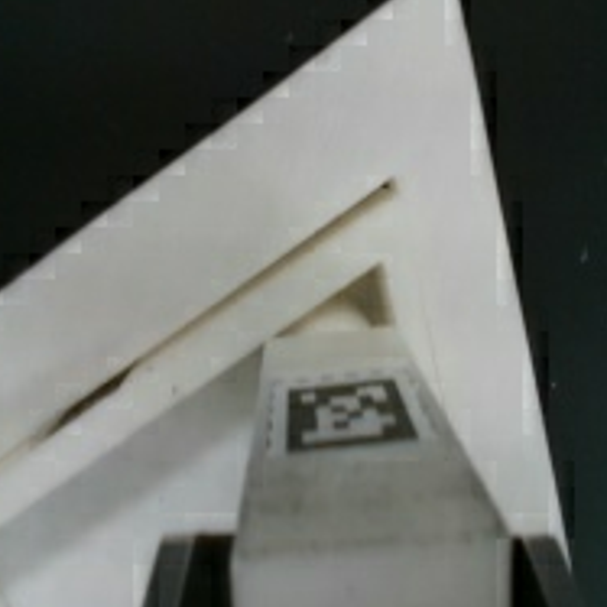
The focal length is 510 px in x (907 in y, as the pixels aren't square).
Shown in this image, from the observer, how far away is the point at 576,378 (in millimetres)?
151

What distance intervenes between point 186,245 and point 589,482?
124 mm

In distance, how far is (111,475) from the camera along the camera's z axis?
15.6 cm

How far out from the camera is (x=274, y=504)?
0.218 ft

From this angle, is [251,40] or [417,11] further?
[251,40]

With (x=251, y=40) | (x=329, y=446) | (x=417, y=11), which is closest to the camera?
(x=329, y=446)

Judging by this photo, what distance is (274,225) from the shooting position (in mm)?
120

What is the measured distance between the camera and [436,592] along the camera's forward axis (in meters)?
0.060

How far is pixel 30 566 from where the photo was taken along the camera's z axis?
0.159 meters

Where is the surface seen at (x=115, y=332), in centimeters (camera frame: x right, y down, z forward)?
(-4.5, 0.4, 12.5)

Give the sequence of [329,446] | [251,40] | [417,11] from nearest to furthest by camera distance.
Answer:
[329,446]
[417,11]
[251,40]

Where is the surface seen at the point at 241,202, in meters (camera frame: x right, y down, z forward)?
(-0.014, -0.013, 0.120)

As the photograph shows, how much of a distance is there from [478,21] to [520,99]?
17 mm

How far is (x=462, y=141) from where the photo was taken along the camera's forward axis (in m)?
0.117

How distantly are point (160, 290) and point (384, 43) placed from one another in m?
0.061

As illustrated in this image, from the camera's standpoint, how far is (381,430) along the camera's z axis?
79mm

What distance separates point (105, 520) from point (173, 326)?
5.5 centimetres

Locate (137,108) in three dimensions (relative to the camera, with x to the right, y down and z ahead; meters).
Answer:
(-0.047, -0.031, 0.147)

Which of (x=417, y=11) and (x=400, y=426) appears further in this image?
(x=417, y=11)

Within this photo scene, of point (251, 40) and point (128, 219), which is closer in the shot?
point (128, 219)

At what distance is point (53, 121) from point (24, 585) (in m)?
0.079

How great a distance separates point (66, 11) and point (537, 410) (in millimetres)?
138

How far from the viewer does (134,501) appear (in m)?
0.156
